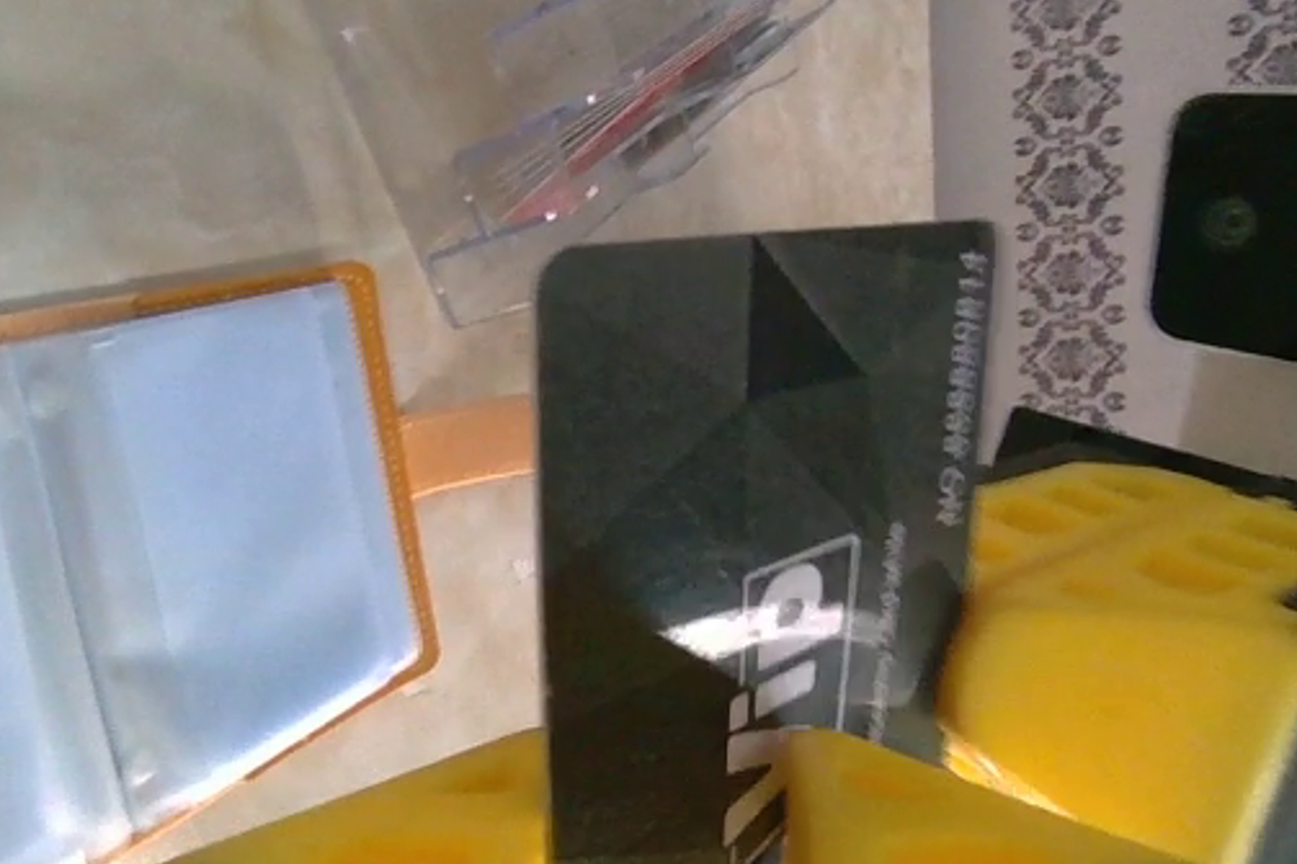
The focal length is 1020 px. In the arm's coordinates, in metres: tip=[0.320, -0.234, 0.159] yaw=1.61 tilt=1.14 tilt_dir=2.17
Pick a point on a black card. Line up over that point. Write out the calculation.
Black card: pixel (751, 481)
Where the gripper would land: (677, 781)
Offset right in the picture ≈ -0.009 m, after correcting for the viewing angle (in raw pixels, the point is right of the landing spot)
Offset up in the picture ≈ 0.027 m
Picture right, in the arm's axes = (cos(yaw), sin(yaw)) = (cos(1.61), sin(1.61)) = (-0.039, 0.999)
Picture up, in the arm's axes = (-sin(yaw), cos(yaw)) = (-0.999, -0.039)
Move = offset right * picture right + offset up * picture up = -0.009 * (-0.039, 0.999) + 0.027 * (-0.999, -0.039) = (-0.027, -0.010) m
New position = tip + move = (0.320, -0.234) + (-0.027, -0.010) = (0.293, -0.244) m
Distance to move = sqrt((-0.027)^2 + (-0.010)^2) = 0.029 m
Lined up to begin with (within 0.02 m)? 0.029 >= 0.02, so no
